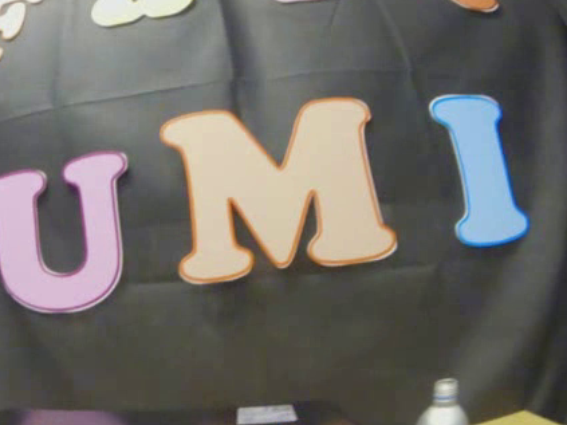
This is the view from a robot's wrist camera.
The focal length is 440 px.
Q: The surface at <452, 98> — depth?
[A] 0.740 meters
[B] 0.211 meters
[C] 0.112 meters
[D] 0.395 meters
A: [A]
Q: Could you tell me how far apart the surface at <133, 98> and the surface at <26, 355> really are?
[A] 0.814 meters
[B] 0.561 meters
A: [B]
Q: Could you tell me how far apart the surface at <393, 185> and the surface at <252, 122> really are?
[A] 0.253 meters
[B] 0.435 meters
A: [A]
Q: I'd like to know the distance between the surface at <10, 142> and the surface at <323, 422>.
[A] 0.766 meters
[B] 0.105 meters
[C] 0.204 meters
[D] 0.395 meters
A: [A]
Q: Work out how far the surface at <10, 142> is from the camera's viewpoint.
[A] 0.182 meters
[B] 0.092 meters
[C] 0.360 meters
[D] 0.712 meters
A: [D]
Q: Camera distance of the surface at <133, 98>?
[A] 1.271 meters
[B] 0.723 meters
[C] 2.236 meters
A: [B]
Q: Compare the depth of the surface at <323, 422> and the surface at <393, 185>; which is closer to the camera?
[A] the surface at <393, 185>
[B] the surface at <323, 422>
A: [B]
